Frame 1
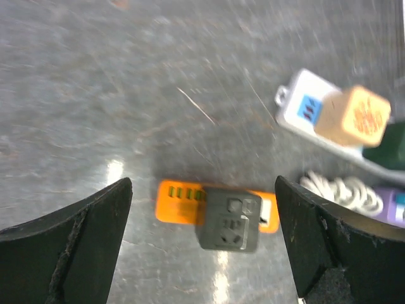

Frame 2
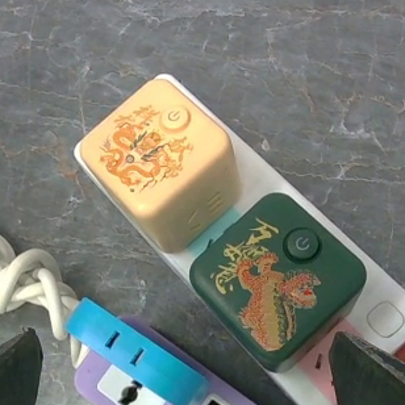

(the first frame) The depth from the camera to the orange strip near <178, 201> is 11.8 in.
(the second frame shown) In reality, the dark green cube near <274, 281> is 2.2 in wide.
